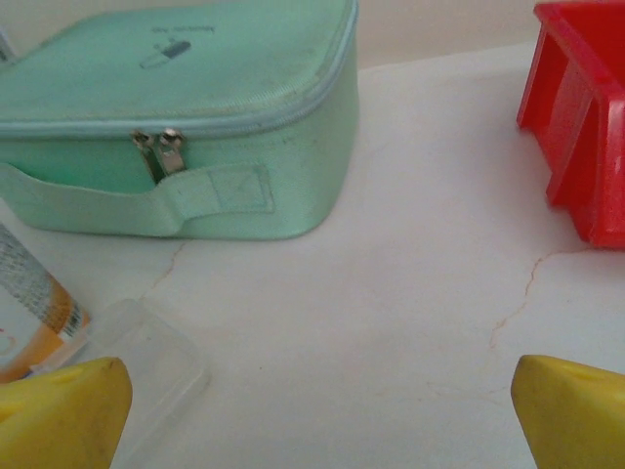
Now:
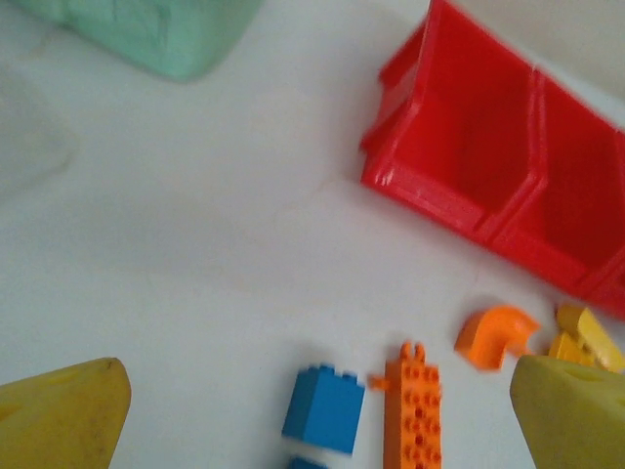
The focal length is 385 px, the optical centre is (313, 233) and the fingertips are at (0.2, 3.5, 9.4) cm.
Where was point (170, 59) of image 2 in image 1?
[285, 217]
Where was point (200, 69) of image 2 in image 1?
[322, 213]
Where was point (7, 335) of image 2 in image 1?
out of view
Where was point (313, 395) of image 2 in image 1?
out of view
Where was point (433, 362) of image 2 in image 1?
out of view
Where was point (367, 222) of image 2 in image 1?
out of view
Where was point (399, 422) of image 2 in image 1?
out of view
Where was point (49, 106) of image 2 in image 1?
[183, 320]
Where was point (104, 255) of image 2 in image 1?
out of view
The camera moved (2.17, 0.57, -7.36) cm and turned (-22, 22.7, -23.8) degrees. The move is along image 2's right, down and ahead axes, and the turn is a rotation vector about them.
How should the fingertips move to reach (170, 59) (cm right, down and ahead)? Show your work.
Same point in image 1: (285, 217)
Lens distortion: small
With the camera's turn undone = (285, 217) rotated by (22, -22.7, 23.8) degrees = (156, 0)
Disparity in y = 0 - 59 = -59 px
Pixels from centre = 0 - 233 = -233 px
Depth = (focal length × move down - pixels from centre × move ahead) / disparity = (385 × 0.57 - (-233) × (-7.36)) / (-59) = (219.45 - 1714.88) / (-59) = -1495.43 / (-59) = 25.3 cm
Right of the camera ≈ -9.5 cm
Down from the camera ≈ -11.6 cm
From the fingertips = (right, down, depth) - fingertips = (-9.5, -11.6, 25.3) - (0.2, 3.5, 9.4) = (-9.7, -15.1, 15.9) cm
Would the fingertips close on that exact spot? no
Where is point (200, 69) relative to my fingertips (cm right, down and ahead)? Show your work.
Same point in image 1: (322, 213)
Lens distortion: small
With the camera's turn undone = (322, 213) rotated by (22, -22.7, 23.8) degrees = (202, 20)
Disparity in y = 20 - 69 = -49 px
Pixels from centre = 20 - 233 = -213 px
Depth = (focal length × move down - pixels from centre × move ahead) / disparity = (385 × 0.57 - (-213) × (-7.36)) / (-49) = (219.45 - 1567.68) / (-49) = -1348.23 / (-49) = 27.5 cm
Right of the camera = (x - centre x) × depth / focal length = (200 - 313) × 27.5 / 385 = -8.1 cm
Down from the camera = (y - centre y) × depth / focal length = (69 - 233) × 27.5 / 385 = -11.7 cm
From the fingertips = (right, down, depth) - fingertips = (-8.1, -11.7, 27.5) - (0.2, 3.5, 9.4) = (-8.3, -15.2, 18.1) cm
Would the fingertips close on that exact spot? no
